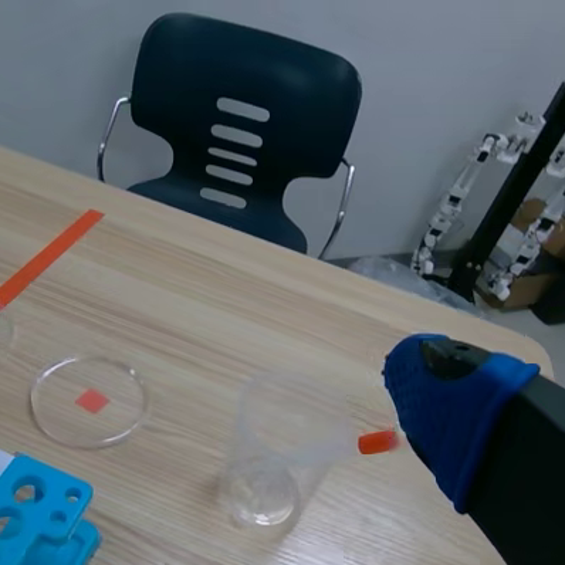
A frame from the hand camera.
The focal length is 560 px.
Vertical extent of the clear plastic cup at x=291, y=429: 92 mm
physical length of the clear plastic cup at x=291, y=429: 105 mm
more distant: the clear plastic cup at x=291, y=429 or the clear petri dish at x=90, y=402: the clear petri dish
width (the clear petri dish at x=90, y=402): 91 mm
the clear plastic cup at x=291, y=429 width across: 61 mm
